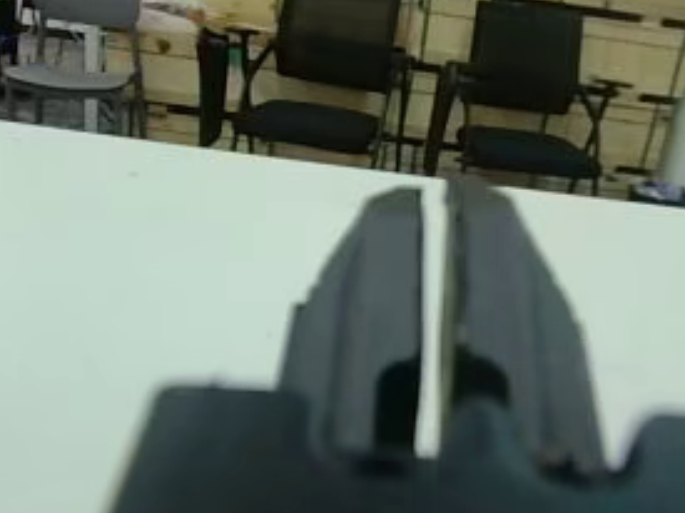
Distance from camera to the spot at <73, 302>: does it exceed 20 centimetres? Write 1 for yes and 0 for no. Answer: 1
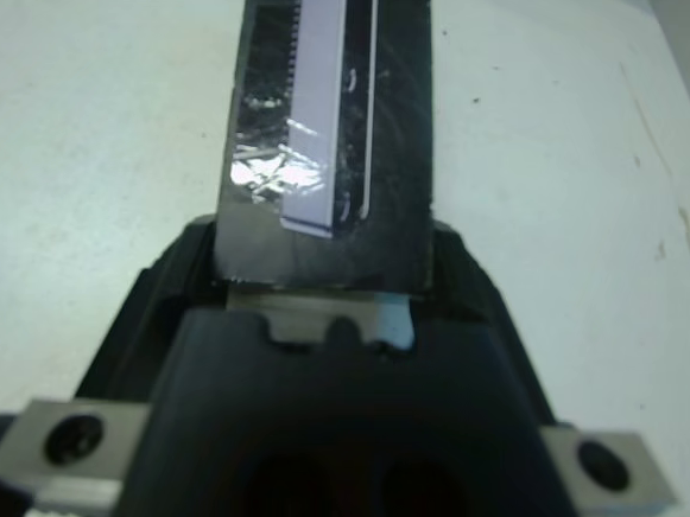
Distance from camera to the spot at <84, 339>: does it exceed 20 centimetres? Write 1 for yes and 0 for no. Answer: 0
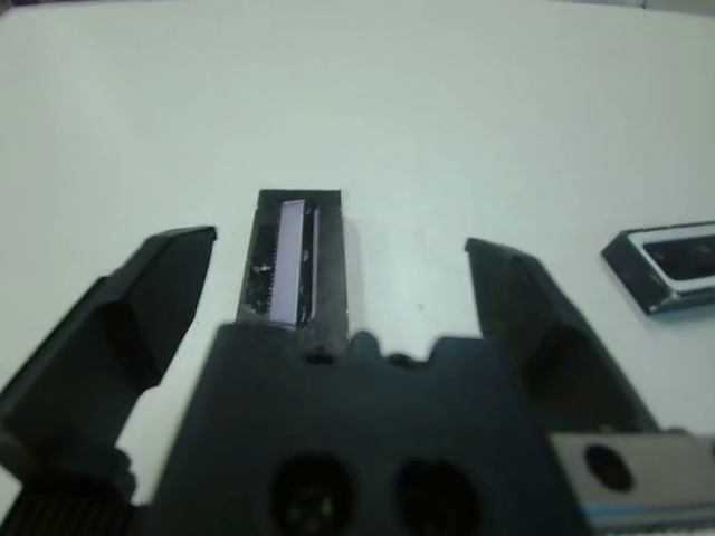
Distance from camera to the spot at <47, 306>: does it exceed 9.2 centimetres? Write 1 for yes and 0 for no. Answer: 1
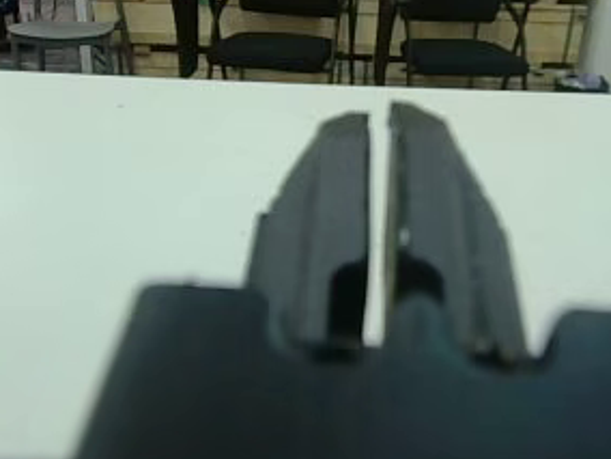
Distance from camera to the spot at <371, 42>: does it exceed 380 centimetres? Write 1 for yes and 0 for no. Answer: 0
